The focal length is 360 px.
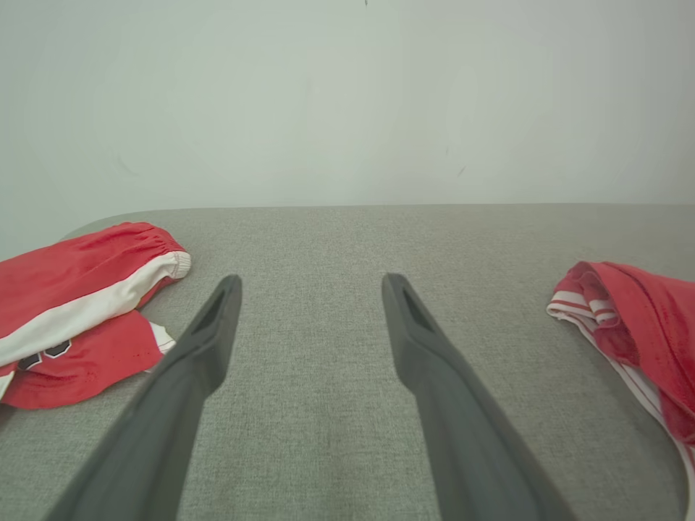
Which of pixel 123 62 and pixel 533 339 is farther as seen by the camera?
pixel 123 62

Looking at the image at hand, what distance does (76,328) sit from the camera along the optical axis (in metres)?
0.209

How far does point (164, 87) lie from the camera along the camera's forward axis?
1.670ft

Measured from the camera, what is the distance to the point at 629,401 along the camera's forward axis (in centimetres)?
21.9

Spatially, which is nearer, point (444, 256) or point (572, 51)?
point (444, 256)

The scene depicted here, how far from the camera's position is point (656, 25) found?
56.3 centimetres

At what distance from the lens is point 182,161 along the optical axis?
562mm

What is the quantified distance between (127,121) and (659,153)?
906 millimetres

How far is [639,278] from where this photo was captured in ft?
0.752

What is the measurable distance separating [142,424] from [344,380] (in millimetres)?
167

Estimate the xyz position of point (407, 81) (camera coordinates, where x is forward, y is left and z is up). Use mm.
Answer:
(555, -90, 273)

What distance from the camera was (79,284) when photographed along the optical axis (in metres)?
0.232

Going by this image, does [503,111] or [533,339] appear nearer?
[533,339]

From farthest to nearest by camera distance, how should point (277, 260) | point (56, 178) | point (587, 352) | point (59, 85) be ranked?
1. point (56, 178)
2. point (59, 85)
3. point (277, 260)
4. point (587, 352)

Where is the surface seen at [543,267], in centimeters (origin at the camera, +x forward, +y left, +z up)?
(33.2, -17.4, -0.6)

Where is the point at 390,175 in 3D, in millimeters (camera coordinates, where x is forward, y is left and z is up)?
(621, -72, 146)

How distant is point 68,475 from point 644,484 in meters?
0.297

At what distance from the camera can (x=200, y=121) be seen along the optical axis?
1.766ft

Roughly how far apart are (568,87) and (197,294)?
2.102ft

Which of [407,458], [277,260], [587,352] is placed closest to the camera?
[407,458]

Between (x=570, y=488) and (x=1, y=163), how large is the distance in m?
0.825

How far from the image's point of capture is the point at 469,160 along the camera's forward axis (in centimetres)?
62.7

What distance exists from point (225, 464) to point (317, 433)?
51 millimetres
